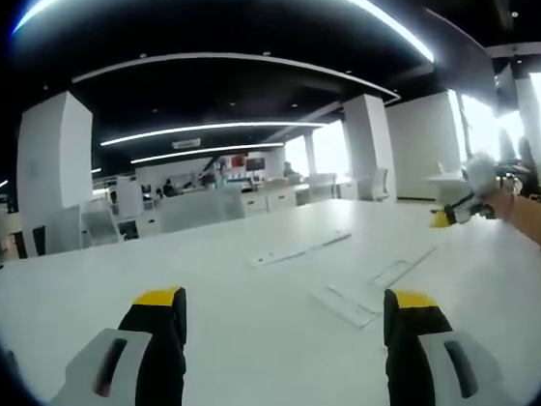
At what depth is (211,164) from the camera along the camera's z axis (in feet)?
17.06

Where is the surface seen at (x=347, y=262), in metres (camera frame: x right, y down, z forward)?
(0.145, 0.113, 0.357)

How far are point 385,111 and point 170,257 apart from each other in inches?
212.83

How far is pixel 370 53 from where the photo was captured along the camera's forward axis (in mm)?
2232

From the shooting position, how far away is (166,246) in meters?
0.63

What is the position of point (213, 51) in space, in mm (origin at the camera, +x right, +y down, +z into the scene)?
(-778, -1961, 2050)

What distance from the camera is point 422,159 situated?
140.05 inches

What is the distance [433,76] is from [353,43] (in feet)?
6.58

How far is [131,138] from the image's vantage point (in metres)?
3.93

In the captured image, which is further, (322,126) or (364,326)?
(322,126)

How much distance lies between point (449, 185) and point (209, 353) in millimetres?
2333

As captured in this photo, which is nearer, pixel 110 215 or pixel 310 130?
pixel 110 215

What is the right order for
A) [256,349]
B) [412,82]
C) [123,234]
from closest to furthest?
[256,349]
[123,234]
[412,82]

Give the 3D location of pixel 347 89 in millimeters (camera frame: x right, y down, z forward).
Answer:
(1525, -2321, 3486)

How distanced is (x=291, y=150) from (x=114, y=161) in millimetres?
5178

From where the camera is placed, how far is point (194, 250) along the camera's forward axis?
560 mm

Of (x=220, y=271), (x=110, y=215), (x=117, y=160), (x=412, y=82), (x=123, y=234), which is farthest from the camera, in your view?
(x=117, y=160)

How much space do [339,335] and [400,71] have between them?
13.555 feet

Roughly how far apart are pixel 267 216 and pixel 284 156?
461.4 cm

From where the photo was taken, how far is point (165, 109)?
10.852 ft

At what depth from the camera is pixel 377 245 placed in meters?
0.41

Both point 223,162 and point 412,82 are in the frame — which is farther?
point 223,162

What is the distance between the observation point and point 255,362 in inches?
6.26
